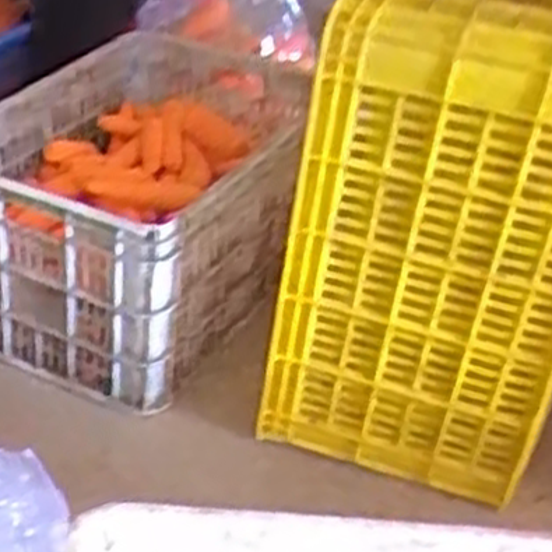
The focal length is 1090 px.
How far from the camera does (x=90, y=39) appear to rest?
1.58 m

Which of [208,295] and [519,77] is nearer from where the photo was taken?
[519,77]

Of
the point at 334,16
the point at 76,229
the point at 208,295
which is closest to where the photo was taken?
the point at 334,16

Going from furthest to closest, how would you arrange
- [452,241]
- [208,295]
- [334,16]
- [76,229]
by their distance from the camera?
[208,295], [76,229], [452,241], [334,16]

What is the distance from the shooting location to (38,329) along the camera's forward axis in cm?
136.3

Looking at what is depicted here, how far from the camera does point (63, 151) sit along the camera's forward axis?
153.5cm

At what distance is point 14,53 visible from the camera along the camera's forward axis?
150.2 cm

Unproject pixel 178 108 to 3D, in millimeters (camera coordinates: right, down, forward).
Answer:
(-142, -239, 1601)

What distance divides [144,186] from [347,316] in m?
0.38

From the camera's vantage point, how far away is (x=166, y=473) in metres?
1.30

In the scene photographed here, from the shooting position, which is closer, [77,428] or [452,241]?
[452,241]

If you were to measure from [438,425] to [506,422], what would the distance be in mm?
72

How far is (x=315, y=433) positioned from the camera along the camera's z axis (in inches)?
50.51

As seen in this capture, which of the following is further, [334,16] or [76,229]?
[76,229]

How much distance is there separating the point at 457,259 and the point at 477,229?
36 millimetres

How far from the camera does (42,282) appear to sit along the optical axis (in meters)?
1.32

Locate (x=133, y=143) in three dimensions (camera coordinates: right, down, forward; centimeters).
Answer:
(-20.5, -19.0, 158.3)

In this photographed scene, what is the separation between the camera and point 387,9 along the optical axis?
3.519ft

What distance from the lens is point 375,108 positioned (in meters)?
1.09

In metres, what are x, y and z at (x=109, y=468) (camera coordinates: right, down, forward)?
(-0.199, 0.232, 1.295)

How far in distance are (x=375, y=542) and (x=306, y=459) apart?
465mm

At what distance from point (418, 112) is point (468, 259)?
0.527ft

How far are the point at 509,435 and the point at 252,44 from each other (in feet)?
2.52
